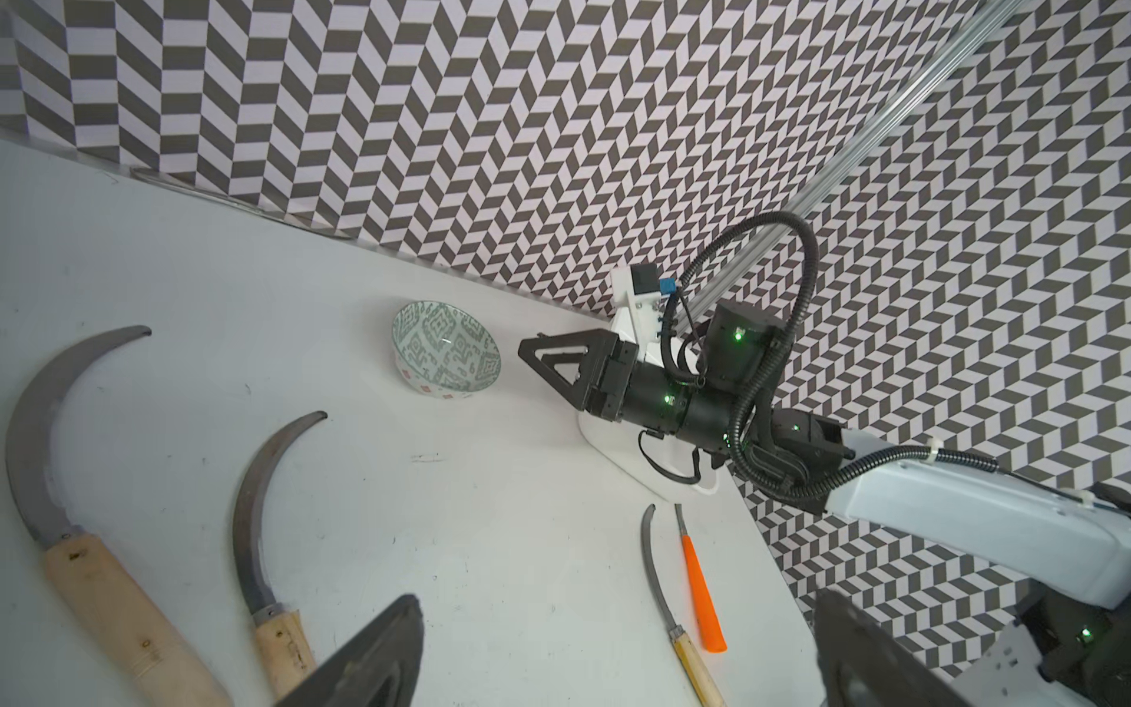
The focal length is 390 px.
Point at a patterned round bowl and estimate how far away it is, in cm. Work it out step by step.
Position in the image: (445, 349)
Edge pixels: (446, 304), (446, 398)
Span in pixels = 398 - 304 = 94 px
True span: about 11.1 cm
Depth = focal length * true span / span in pixels = 390 * 11.1 / 94 = 46.1 cm
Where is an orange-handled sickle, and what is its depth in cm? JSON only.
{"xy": [713, 639], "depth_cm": 50.4}
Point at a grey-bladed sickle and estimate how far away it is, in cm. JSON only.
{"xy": [261, 602], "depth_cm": 26.8}
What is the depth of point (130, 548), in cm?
24.9
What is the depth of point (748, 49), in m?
0.56
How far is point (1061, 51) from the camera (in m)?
0.60
